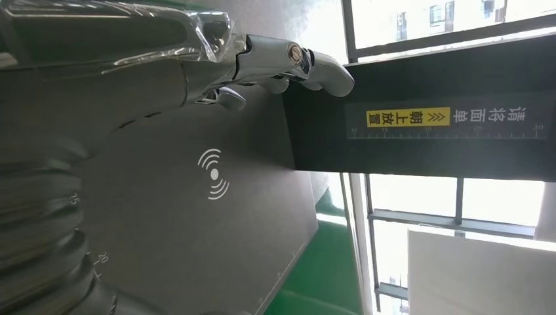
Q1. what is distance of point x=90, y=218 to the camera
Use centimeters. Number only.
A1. 17.8

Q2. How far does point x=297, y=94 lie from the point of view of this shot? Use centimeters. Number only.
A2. 36.7

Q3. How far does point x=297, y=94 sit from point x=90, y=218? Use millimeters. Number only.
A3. 266

